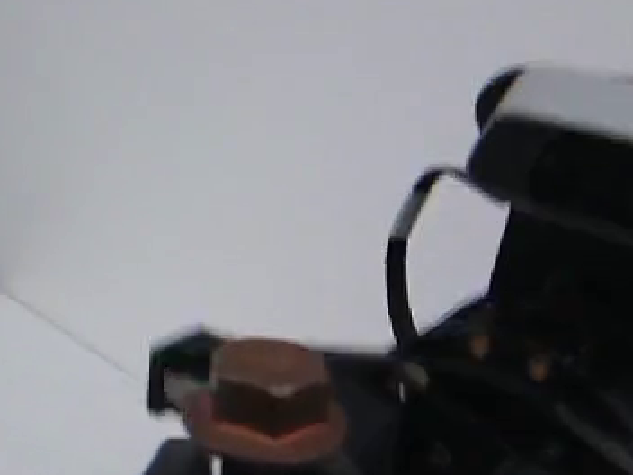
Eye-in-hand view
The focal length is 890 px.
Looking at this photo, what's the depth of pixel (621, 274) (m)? 0.191 meters.
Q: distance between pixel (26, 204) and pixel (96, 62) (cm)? 14.9 centimeters.
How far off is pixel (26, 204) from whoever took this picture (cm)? 78.7 centimeters.
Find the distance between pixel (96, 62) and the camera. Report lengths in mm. 738 millimeters.
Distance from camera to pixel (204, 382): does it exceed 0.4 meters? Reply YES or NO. NO.
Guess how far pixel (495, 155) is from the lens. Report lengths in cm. 17.7 centimeters.
